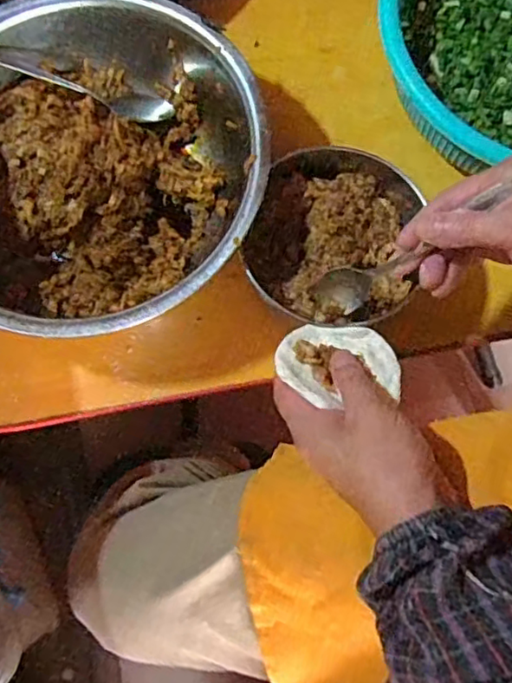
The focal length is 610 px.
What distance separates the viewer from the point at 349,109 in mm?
571

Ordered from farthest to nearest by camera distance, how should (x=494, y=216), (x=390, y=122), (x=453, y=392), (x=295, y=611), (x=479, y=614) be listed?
(x=453, y=392), (x=390, y=122), (x=295, y=611), (x=494, y=216), (x=479, y=614)

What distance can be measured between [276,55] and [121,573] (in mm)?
475

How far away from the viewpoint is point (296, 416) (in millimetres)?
404

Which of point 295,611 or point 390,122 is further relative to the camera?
point 390,122

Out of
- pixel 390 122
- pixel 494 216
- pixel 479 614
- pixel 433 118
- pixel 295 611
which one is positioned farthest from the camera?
pixel 390 122

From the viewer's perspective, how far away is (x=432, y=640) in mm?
311

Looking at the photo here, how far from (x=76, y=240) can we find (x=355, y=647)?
1.197ft

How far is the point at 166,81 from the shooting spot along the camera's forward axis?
1.739ft

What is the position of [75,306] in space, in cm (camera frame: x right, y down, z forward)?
(-14.7, -2.9, 49.3)

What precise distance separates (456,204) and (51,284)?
32.4cm

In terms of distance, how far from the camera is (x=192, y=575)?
0.44 metres

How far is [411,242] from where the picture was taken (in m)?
0.38

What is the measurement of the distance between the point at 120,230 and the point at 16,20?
0.19 m

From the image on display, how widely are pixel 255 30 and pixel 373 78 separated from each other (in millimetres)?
128

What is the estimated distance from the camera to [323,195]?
0.48 m

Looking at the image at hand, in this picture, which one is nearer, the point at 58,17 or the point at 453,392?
the point at 58,17

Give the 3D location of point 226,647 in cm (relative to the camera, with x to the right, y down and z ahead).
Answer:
(-2.1, 20.1, 44.1)

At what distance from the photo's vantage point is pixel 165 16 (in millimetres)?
472

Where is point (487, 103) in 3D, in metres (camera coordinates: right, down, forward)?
(0.193, -0.199, 0.500)

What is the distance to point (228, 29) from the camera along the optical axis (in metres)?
0.58

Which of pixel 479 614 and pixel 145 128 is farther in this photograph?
pixel 145 128

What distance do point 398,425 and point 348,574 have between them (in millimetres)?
99
